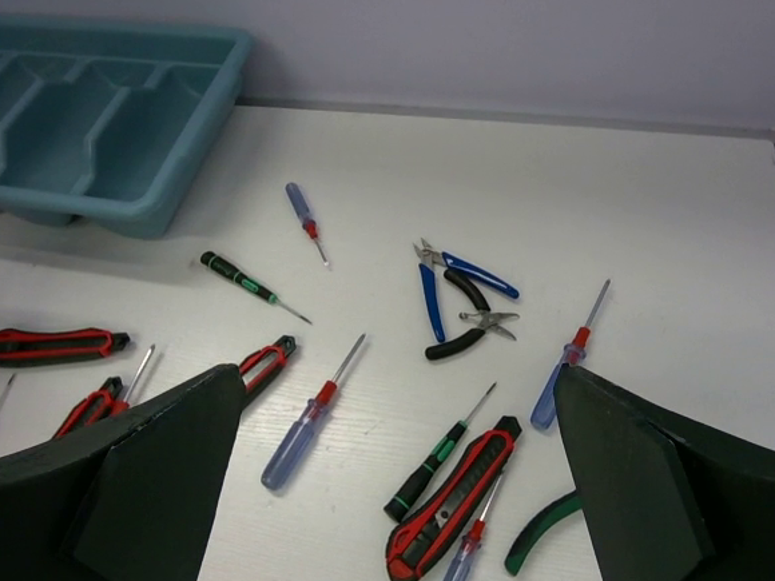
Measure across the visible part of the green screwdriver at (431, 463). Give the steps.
Real size ~ 14.5 cm
Edges: (391, 515), (495, 382)
Apparent size = sqrt((495 - 391)**2 + (515 - 382)**2) = 169 px
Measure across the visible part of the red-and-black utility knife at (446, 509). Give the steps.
Real size ~ 15.3 cm
Edges: (388, 575), (520, 428)
Apparent size = sqrt((520 - 388)**2 + (575 - 428)**2) = 198 px
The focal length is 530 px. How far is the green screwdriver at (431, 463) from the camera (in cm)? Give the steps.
Depth = focal length * real size / apparent size = 530 * 14.5 / 169 = 45.5 cm
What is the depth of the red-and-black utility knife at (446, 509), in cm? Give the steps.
Depth = focal length * real size / apparent size = 530 * 15.3 / 198 = 41.0 cm
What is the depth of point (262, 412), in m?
0.47
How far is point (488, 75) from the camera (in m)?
0.62
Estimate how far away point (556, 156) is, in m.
0.60
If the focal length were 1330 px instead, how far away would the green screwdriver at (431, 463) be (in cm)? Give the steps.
Depth = focal length * real size / apparent size = 1330 * 14.5 / 169 = 114.1 cm
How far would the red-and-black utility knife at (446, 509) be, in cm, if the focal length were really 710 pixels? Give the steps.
Depth = focal length * real size / apparent size = 710 * 15.3 / 198 = 54.9 cm
